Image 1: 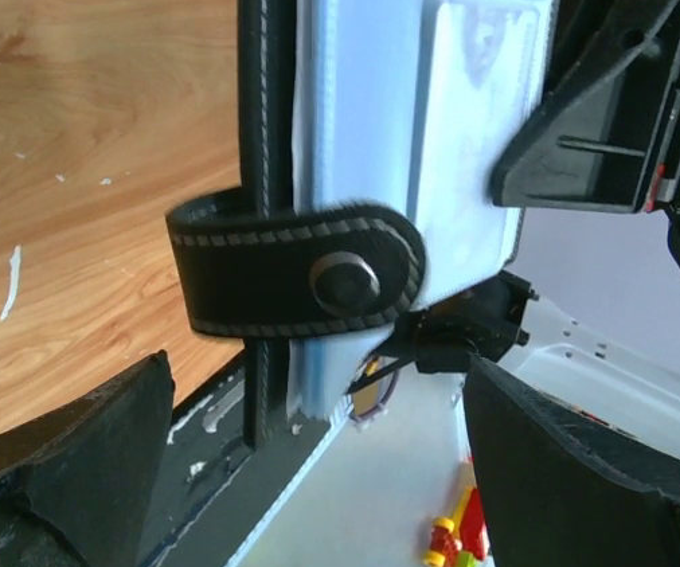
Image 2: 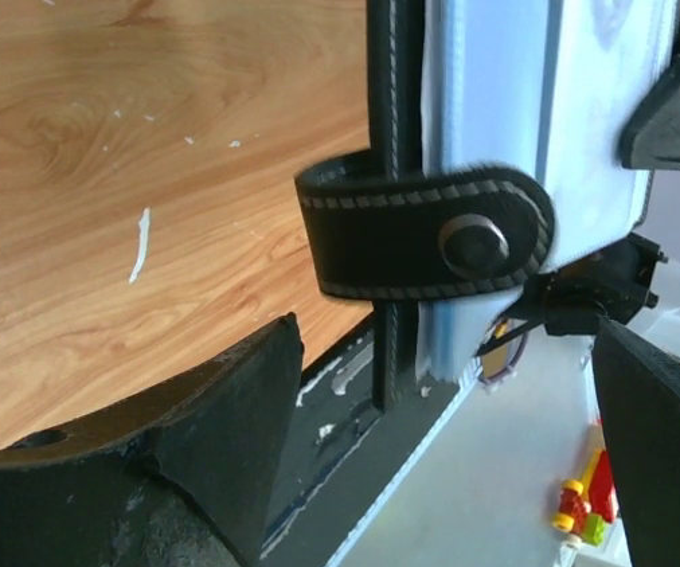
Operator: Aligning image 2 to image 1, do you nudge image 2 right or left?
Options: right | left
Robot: left
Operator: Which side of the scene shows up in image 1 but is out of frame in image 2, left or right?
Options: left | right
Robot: right
